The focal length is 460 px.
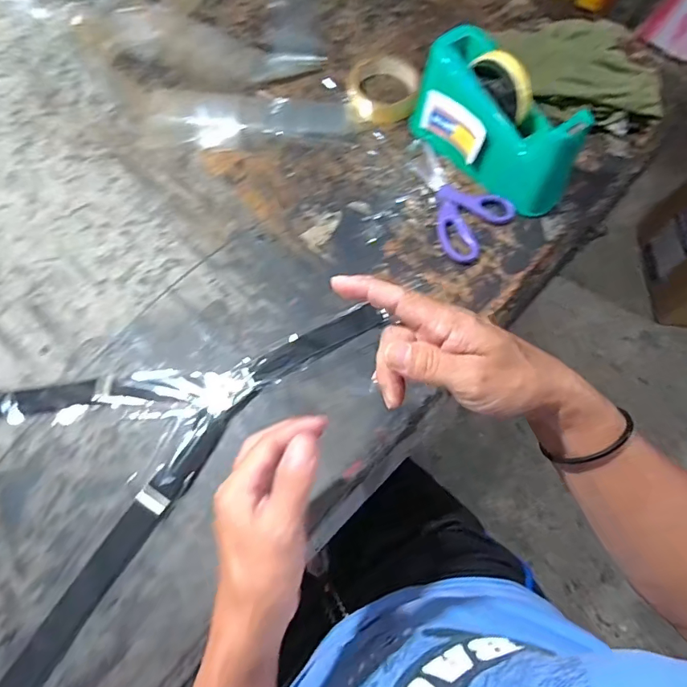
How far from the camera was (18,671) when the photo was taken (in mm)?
360

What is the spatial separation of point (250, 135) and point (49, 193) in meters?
0.243

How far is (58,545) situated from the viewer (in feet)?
1.300

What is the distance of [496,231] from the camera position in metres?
0.523

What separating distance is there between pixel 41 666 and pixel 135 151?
52.8 centimetres

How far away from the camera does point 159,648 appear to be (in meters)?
0.370

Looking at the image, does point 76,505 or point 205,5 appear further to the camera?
point 205,5

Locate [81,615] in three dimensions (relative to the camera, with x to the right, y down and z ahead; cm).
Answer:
(-21.6, 22.4, 37.6)

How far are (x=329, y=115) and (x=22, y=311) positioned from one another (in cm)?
42.0

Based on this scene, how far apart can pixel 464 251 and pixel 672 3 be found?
48.5 centimetres

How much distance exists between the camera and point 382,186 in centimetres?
54.7

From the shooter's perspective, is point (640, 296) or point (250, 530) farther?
point (640, 296)

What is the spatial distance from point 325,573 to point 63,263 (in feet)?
1.448

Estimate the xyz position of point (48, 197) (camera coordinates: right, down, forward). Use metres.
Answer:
(-0.339, -0.168, 0.530)

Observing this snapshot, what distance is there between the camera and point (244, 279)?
496 millimetres

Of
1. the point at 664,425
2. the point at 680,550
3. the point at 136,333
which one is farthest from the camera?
the point at 664,425

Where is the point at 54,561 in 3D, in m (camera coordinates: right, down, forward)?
(-0.247, 0.186, 0.390)

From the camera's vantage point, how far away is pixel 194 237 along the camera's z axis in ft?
1.689

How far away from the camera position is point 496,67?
1.509 feet

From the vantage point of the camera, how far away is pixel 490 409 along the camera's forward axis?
279mm

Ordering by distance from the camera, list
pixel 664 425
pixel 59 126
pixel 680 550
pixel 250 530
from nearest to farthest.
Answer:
pixel 250 530 < pixel 680 550 < pixel 59 126 < pixel 664 425

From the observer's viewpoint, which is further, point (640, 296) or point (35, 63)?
point (640, 296)

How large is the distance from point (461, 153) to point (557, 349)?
922 millimetres
